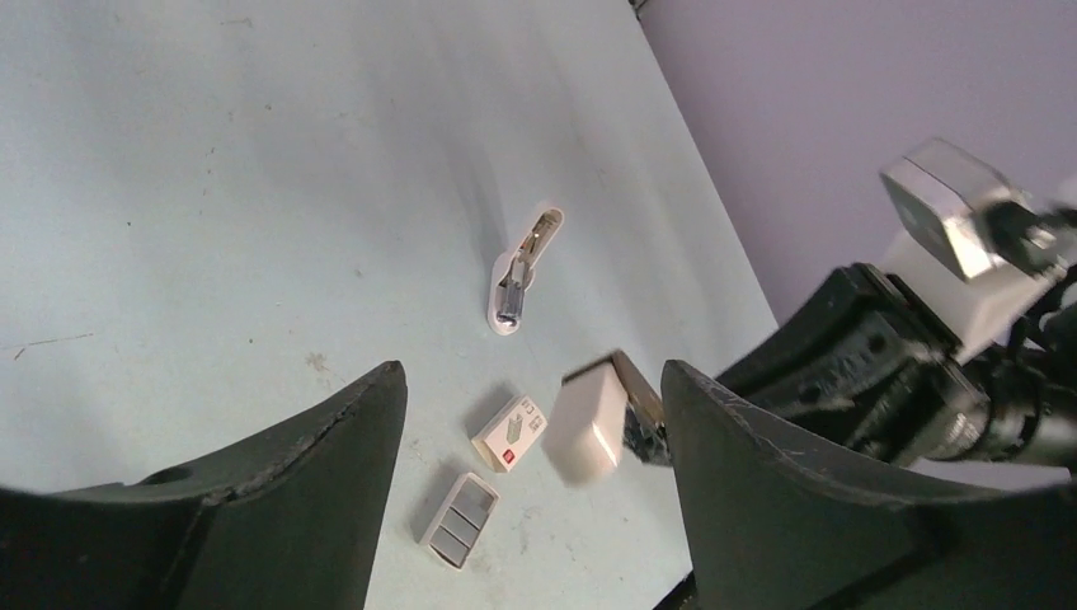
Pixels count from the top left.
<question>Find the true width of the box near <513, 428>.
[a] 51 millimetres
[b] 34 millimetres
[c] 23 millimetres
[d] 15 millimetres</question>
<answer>[b]</answer>
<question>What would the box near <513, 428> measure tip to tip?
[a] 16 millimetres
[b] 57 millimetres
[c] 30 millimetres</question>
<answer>[b]</answer>
